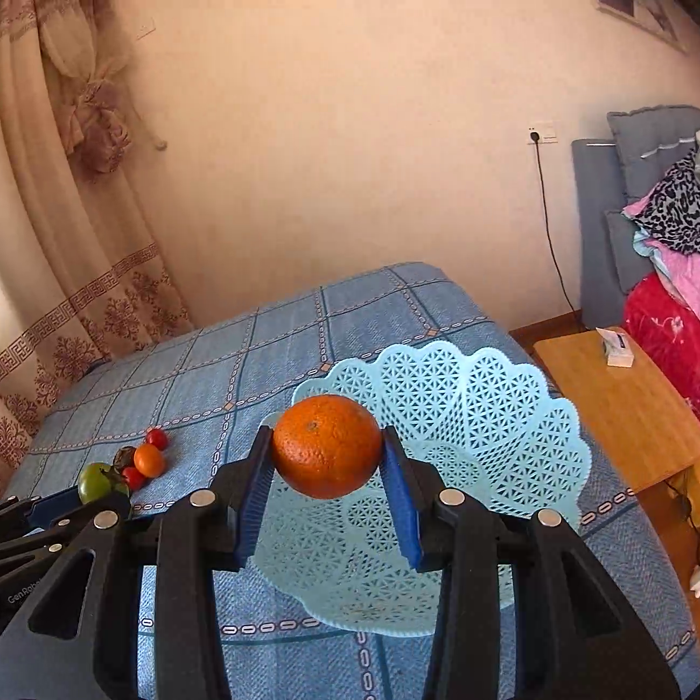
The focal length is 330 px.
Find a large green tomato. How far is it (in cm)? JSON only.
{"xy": [92, 484], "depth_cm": 15.0}
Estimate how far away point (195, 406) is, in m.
0.400
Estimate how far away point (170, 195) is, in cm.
102.1
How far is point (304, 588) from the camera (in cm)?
13.8
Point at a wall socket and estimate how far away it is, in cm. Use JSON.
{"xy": [544, 127], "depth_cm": 83.8}
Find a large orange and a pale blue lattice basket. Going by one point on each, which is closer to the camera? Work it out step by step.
Large orange: pixel (326, 438), depth ~ 10.3 cm
Pale blue lattice basket: pixel (482, 417), depth ~ 22.9 cm
Comparison: 10.3 < 22.9
Answer: large orange
